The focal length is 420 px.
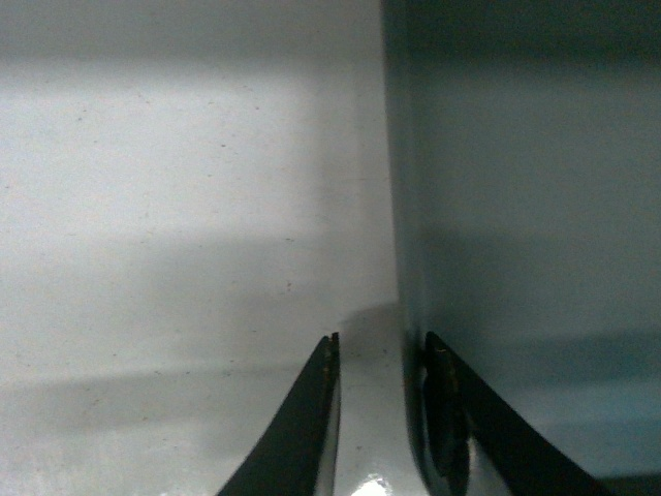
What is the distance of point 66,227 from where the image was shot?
0.11 meters

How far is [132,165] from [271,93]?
0.135 feet

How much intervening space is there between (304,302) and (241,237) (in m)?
0.02

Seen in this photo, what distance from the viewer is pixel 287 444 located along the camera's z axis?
0.217 ft

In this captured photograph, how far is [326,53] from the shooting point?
115 mm

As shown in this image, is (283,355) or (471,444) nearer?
(471,444)

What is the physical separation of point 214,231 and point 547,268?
8.8 centimetres

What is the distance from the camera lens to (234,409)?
104 millimetres

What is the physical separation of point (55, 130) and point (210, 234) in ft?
0.16

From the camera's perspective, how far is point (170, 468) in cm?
10.2

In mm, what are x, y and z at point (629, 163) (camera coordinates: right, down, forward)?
(81, -25, 115)

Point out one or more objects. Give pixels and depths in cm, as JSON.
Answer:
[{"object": "tray", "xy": [538, 207], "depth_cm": 11.1}, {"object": "shelf", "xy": [186, 207], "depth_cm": 11.0}]

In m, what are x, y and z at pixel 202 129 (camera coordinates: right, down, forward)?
(-0.036, -0.033, 0.110)

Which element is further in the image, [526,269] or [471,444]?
[526,269]

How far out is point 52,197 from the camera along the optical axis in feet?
0.36

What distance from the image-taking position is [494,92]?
0.374 ft

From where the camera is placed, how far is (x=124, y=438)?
0.10 m

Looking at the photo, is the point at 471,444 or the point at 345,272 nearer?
the point at 471,444
